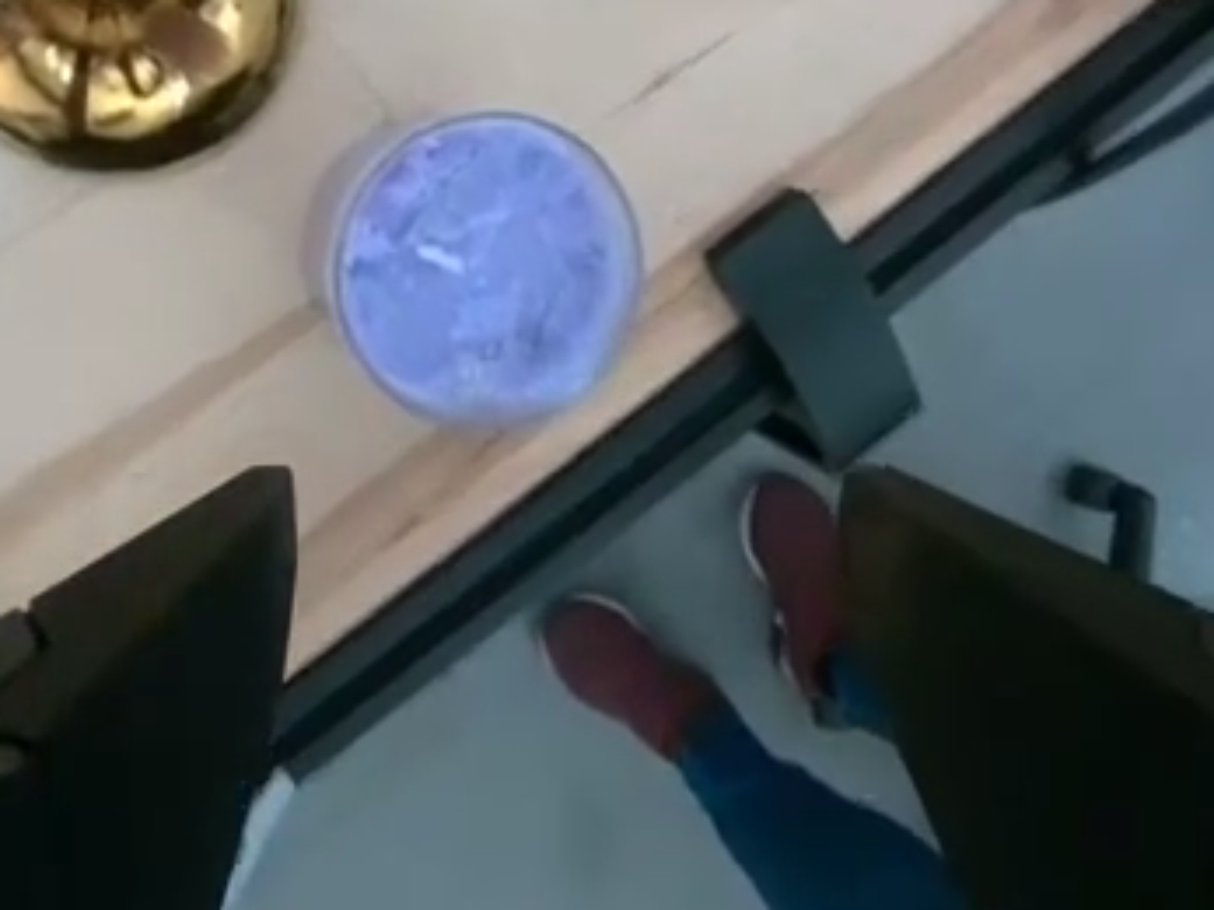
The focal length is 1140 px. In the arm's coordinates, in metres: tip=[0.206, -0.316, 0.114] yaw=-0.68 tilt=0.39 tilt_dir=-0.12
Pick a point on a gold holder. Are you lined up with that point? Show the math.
Gold holder: at (103, 33)
Going straight down, the gripper lands at: (371, 378)
Error right in the picture ≈ -0.039 m
Error up in the picture ≈ 0.057 m
Picture right, in the arm's axes = (cos(yaw), sin(yaw)) = (cos(-0.68), sin(-0.68)) = (0.778, -0.629)
Picture up, in the arm's axes = (-sin(yaw), cos(yaw)) = (0.629, 0.778)
Move = error right × picture right + error up × picture up = -0.039 × (0.778, -0.629) + 0.057 × (0.629, 0.778) = (0.006, 0.069) m
New position = tip + move = (0.206, -0.316) + (0.006, 0.069) = (0.212, -0.247) m
Length of the move = √(0.006² + 0.069²) = 0.069 m
Lined up (within 0.02 m)? 0.069 ≥ 0.02, so no
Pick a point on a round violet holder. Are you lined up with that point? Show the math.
Round violet holder: at (477, 267)
Going straight down, the gripper lands at: (371, 378)
Error right in the picture ≈ 0.018 m
Error up in the picture ≈ 0.018 m
Picture right, in the arm's axes = (cos(yaw), sin(yaw)) = (cos(-0.68), sin(-0.68)) = (0.778, -0.629)
Picture up, in the arm's axes = (-sin(yaw), cos(yaw)) = (0.629, 0.778)
Move = error right × picture right + error up × picture up = 0.018 × (0.778, -0.629) + 0.018 × (0.629, 0.778) = (0.025, 0.003) m
New position = tip + move = (0.206, -0.316) + (0.025, 0.003) = (0.231, -0.313) m
Length of the move = √(0.025² + 0.003²) = 0.025 m
Lined up (within 0.02 m)? 0.025 ≥ 0.02, so no
